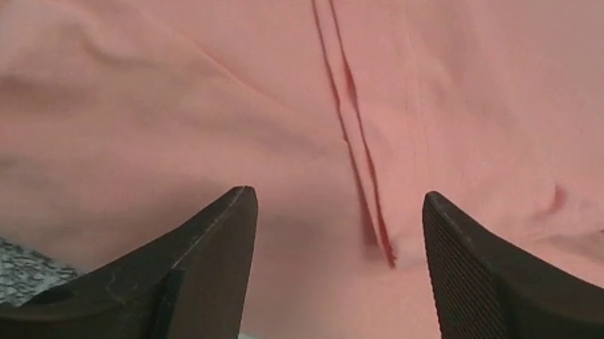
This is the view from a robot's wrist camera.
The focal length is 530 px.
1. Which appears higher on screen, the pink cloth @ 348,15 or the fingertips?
The pink cloth @ 348,15
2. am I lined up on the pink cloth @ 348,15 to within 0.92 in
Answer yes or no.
Yes
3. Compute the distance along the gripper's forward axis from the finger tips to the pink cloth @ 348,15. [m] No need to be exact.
0.07
